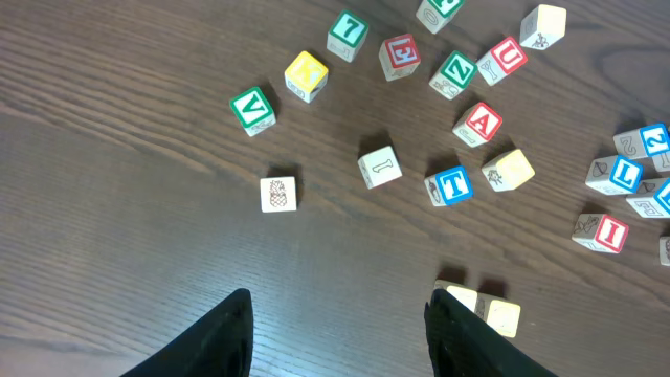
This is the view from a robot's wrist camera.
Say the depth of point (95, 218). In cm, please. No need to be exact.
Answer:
31 centimetres.
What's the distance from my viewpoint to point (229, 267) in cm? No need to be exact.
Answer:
32 centimetres.
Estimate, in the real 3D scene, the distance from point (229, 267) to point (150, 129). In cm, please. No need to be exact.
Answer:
15 centimetres.
